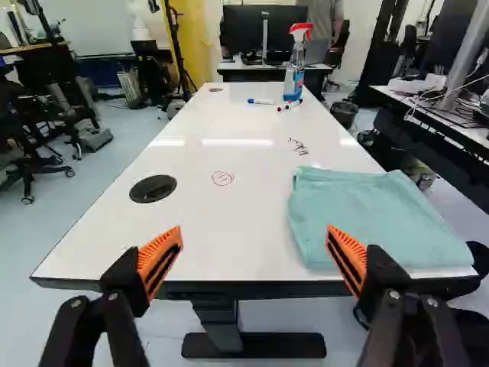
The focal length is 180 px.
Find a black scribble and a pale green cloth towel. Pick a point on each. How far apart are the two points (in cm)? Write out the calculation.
Black scribble: pixel (298, 146), depth: about 50.3 cm
Pale green cloth towel: pixel (359, 215), depth: about 28.9 cm
Gap across the image: about 16.7 cm
Depth gap = 50.3 - 28.9 = 21.4 cm
Total distance = sqrt(gap across the image^2 + depth gap^2) = sqrt(16.7^2 + 21.4^2) = 27.1 cm
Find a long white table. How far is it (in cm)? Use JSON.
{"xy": [222, 261], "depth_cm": 24.8}
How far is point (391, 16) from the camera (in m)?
2.600
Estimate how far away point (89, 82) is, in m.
3.094
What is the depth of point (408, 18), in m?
3.676
